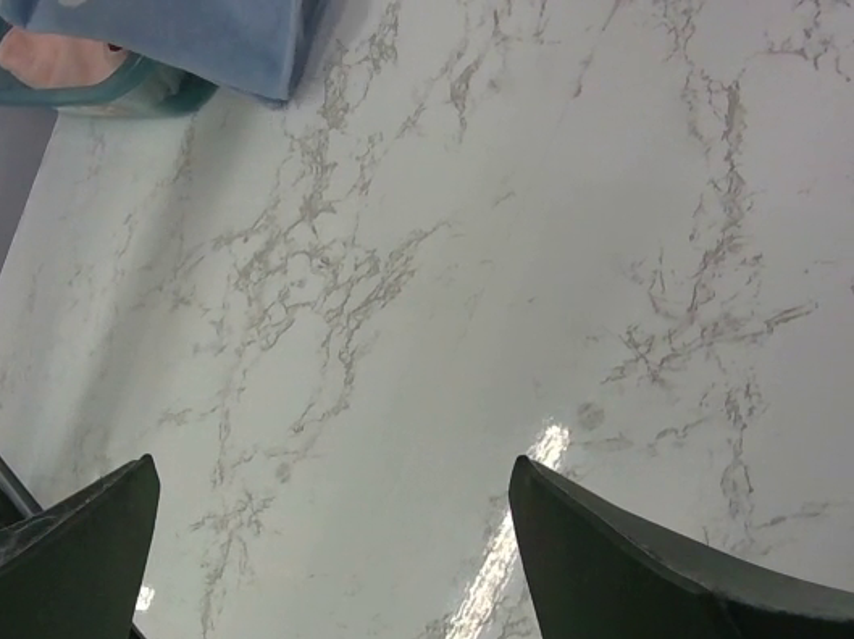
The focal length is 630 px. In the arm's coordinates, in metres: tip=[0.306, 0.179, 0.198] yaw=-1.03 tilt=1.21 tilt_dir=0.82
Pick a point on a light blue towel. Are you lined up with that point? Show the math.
Light blue towel: pixel (239, 44)
Going straight down, the gripper lands at: (571, 511)
Error right in the picture: about -0.173 m
Error up in the picture: about 0.321 m
Picture right, in the arm's axes = (cos(yaw), sin(yaw)) = (cos(-1.03), sin(-1.03)) = (0.515, -0.857)
Picture up, in the arm's axes = (-sin(yaw), cos(yaw)) = (0.857, 0.515)
Move = error right * picture right + error up * picture up = -0.173 * (0.515, -0.857) + 0.321 * (0.857, 0.515) = (0.186, 0.314) m
Goal = tip + move = (0.306, 0.179) + (0.186, 0.314) = (0.492, 0.493) m
Distance to move = sqrt(0.186^2 + 0.314^2) = 0.365 m
Lined up (within 0.02 m)? 0.365 >= 0.02, so no
